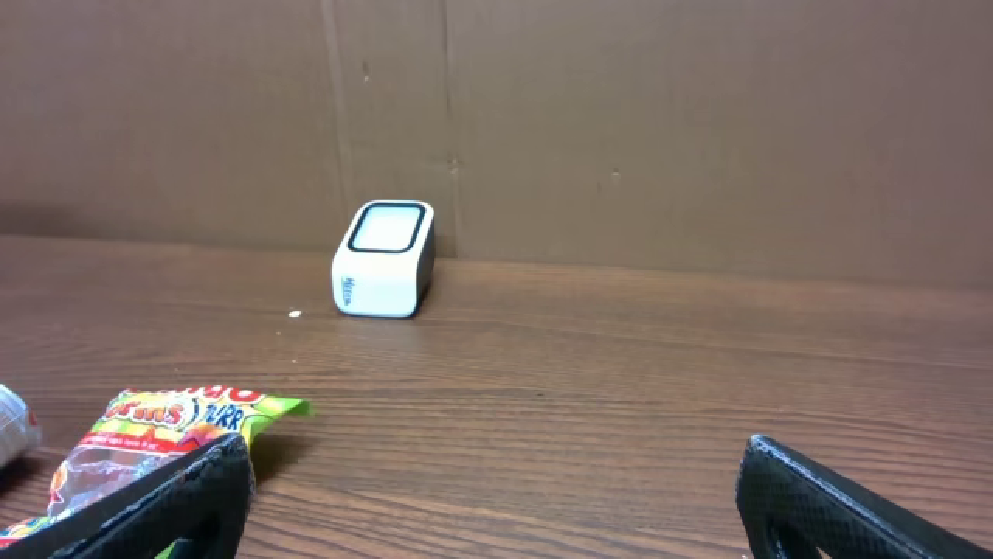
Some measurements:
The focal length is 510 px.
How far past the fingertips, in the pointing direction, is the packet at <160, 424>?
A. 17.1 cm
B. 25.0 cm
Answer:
A
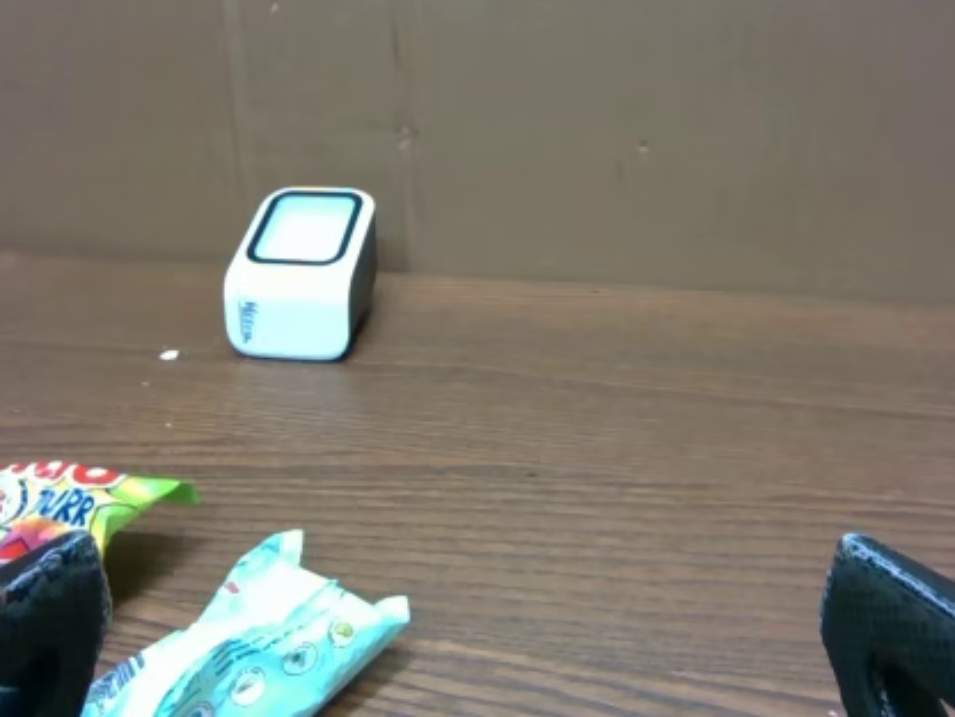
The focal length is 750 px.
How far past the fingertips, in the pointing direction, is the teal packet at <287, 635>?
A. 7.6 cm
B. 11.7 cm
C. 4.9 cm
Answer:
B
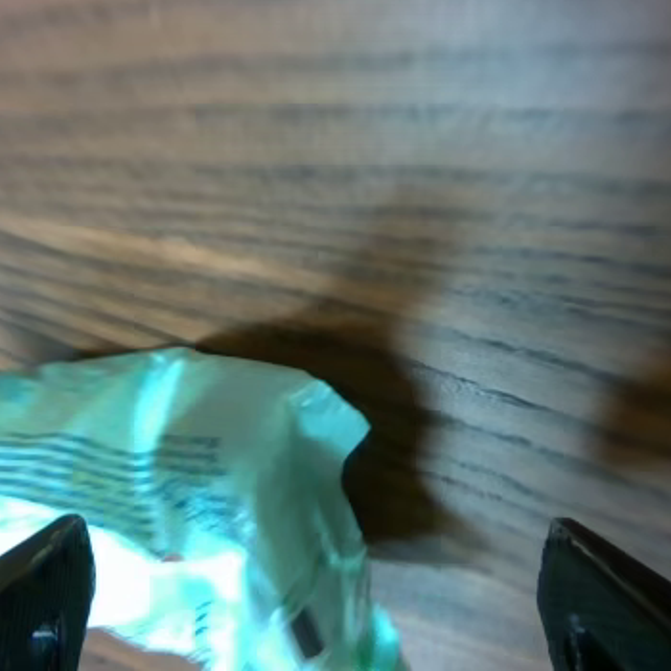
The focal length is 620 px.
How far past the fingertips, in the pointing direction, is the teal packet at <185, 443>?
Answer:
1.9 cm
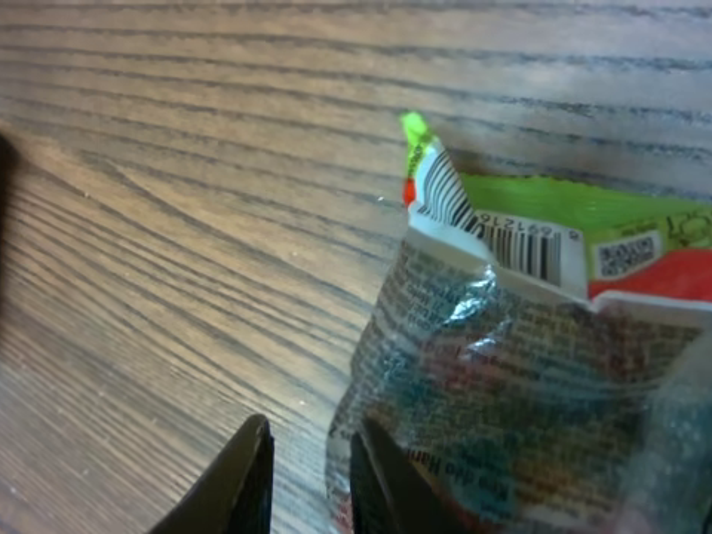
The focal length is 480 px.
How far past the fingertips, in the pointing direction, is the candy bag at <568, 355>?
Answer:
1.5 cm
